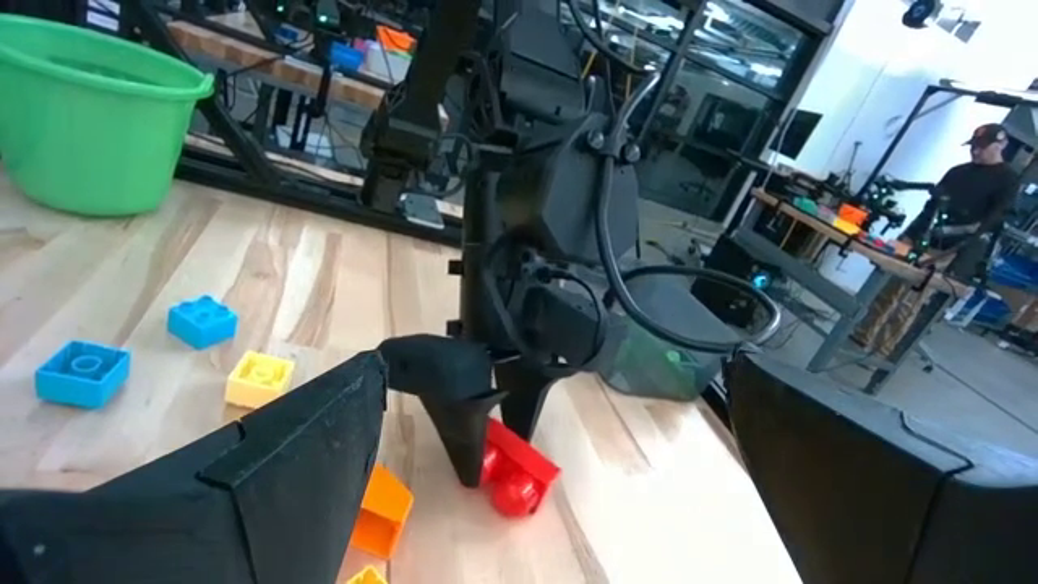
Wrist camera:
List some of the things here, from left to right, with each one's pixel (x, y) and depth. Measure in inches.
blue toy block: [86, 375]; 11.6 in
green plastic bucket: [93, 124]; 16.3 in
blue toy block: [203, 322]; 14.6 in
yellow toy block: [257, 380]; 13.3 in
orange toy block: [386, 503]; 11.0 in
black computer monitor: [802, 125]; 171.8 in

